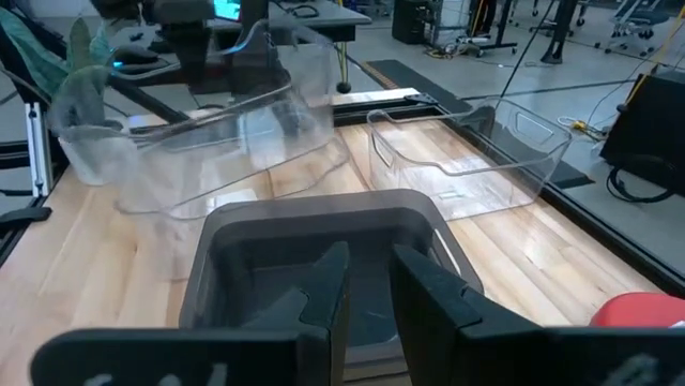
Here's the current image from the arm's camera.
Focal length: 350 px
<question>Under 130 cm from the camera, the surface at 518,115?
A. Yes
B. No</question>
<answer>A. Yes</answer>
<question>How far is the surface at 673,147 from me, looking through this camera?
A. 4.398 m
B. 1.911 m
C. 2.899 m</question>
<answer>B. 1.911 m</answer>
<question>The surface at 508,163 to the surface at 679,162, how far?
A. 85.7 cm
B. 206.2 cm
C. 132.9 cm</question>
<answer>B. 206.2 cm</answer>
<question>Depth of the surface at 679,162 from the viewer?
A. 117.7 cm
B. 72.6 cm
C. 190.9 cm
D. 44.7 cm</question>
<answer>C. 190.9 cm</answer>
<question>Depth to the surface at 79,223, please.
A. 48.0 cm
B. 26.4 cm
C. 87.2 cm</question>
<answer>A. 48.0 cm</answer>
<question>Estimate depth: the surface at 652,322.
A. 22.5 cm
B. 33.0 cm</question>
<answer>B. 33.0 cm</answer>
